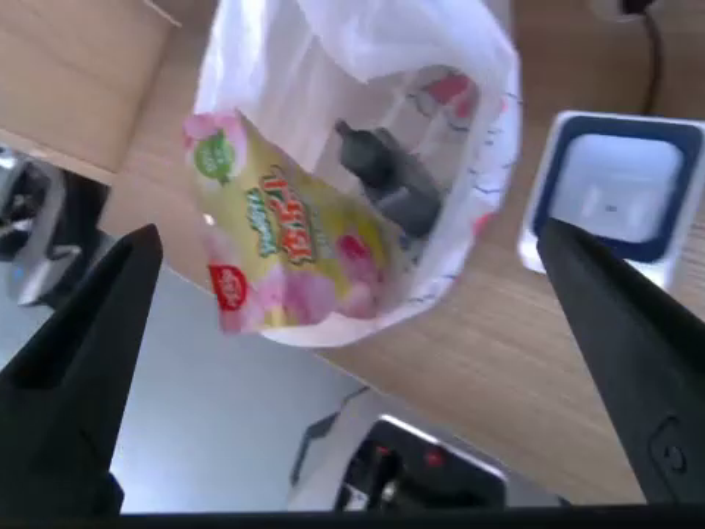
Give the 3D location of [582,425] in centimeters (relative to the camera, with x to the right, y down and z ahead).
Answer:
(16.2, 11.5, 35.6)

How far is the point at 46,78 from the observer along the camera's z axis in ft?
2.019

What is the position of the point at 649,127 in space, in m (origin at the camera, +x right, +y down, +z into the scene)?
(0.221, -0.103, 0.378)

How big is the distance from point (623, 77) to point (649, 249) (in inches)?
5.62

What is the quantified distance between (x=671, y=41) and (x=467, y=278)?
0.778 ft

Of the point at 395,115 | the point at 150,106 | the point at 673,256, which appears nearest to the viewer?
the point at 673,256

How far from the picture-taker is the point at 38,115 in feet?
2.064

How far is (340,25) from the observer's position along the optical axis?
0.418 metres

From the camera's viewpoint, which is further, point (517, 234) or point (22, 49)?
point (22, 49)

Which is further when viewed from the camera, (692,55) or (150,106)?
(150,106)

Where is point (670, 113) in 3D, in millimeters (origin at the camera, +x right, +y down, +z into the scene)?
(236, -113, 378)

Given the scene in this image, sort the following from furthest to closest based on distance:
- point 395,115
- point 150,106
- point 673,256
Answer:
point 150,106 > point 395,115 > point 673,256

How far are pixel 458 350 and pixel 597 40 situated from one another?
281 mm

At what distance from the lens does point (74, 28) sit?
615 millimetres

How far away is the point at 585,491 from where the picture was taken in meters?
0.347

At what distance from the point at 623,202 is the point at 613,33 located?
5.83 inches

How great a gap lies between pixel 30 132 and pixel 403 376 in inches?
23.83

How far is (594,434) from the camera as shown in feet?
1.156

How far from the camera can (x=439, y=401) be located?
39.9 centimetres

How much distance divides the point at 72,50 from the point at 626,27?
65.0 cm

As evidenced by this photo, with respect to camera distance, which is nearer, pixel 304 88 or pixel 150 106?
pixel 304 88

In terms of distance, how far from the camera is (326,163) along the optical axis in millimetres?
500

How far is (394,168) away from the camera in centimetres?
40.7
